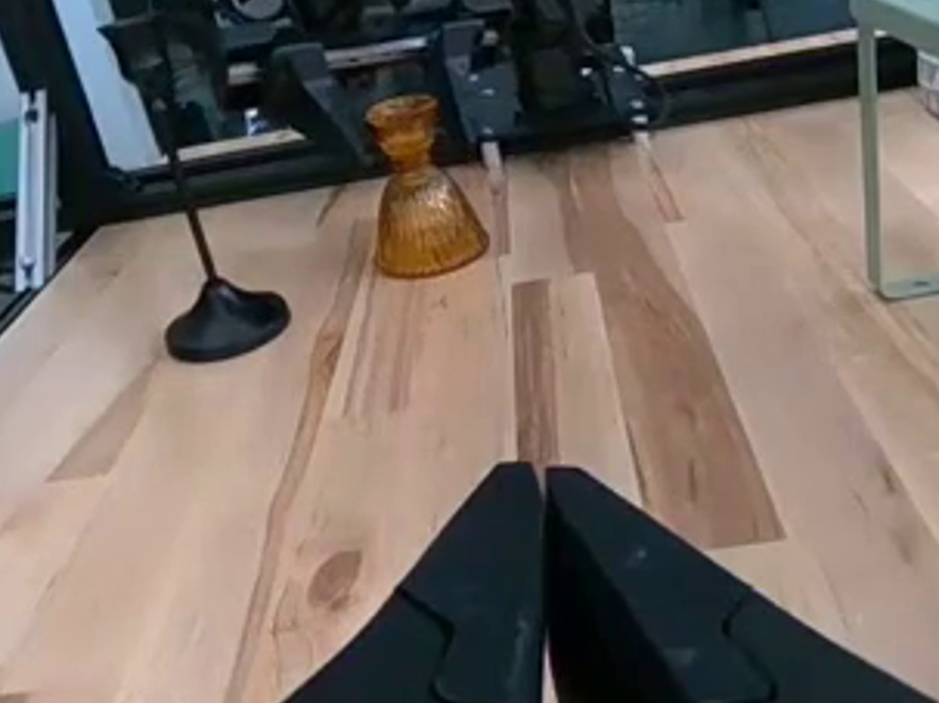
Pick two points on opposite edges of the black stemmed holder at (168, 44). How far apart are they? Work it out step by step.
Real span ≈ 18.1 cm
Opposite edges: (145, 16), (235, 357)
Span in pixels = √((235 − 145)² + (357 − 16)²) = 353 px
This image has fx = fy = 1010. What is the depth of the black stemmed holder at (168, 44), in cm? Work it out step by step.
Distance from the camera = focal length × real span ÷ span in pixels = 1010 × 18.1 ÷ 353 = 51.8 cm
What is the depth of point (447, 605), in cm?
7.2
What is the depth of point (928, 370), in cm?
40.6
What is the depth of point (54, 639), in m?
0.36
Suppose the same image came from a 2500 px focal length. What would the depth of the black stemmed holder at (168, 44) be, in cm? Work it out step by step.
Distance from the camera = focal length × real span ÷ span in pixels = 2500 × 18.1 ÷ 353 = 128.2 cm
